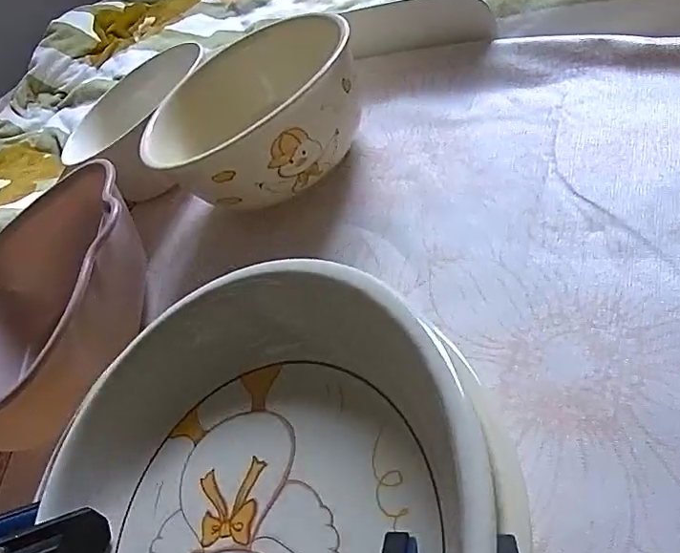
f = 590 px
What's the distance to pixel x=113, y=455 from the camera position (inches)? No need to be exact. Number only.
7

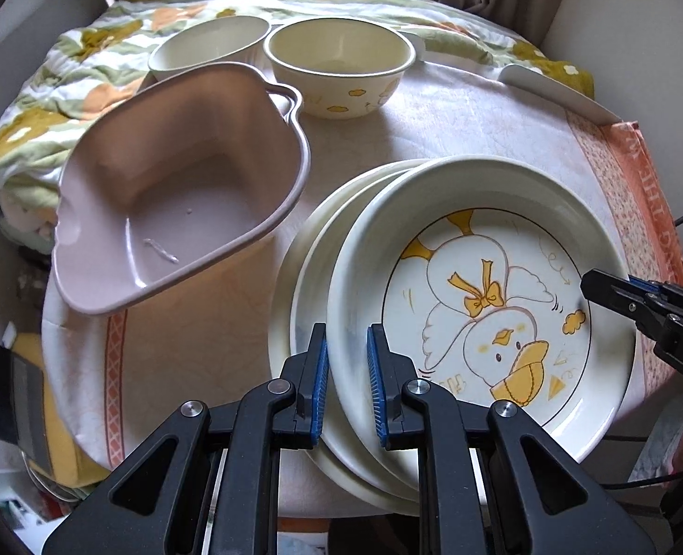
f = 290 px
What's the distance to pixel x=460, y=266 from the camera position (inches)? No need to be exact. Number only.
6

